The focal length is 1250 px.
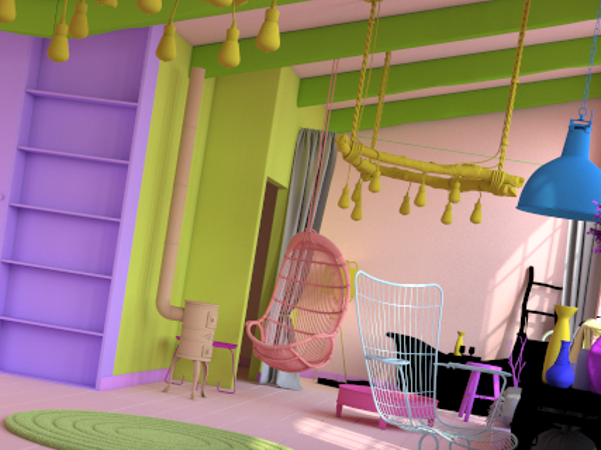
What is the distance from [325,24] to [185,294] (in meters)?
2.97

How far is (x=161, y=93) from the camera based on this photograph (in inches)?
418

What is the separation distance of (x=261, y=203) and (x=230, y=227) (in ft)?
1.25

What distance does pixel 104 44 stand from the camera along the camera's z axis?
1046cm

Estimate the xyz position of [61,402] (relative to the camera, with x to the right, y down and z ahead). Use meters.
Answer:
(-1.72, 1.28, 8.85)

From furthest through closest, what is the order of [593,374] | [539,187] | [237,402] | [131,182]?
[237,402], [131,182], [539,187], [593,374]

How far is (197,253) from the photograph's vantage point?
1221 centimetres

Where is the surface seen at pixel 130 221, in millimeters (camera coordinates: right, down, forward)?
(-1400, -28, 10249)

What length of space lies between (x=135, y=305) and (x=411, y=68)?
4.16 meters

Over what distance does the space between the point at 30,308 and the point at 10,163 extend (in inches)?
47.9

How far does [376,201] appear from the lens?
1525cm

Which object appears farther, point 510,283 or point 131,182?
point 510,283

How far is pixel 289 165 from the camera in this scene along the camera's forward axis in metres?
13.4

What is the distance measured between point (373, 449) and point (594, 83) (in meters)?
7.15

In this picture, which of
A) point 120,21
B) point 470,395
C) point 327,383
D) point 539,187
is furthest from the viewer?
point 327,383

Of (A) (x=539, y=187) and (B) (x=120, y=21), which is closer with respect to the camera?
(A) (x=539, y=187)

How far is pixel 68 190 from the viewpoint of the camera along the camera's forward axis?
10426mm

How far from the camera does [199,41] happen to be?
11216 mm

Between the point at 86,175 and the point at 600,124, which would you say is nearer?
the point at 86,175

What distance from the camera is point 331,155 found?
532 inches

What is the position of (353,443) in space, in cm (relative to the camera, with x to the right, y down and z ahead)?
(40, 162, 919)

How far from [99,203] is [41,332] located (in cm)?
119

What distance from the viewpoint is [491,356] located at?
14.9 m
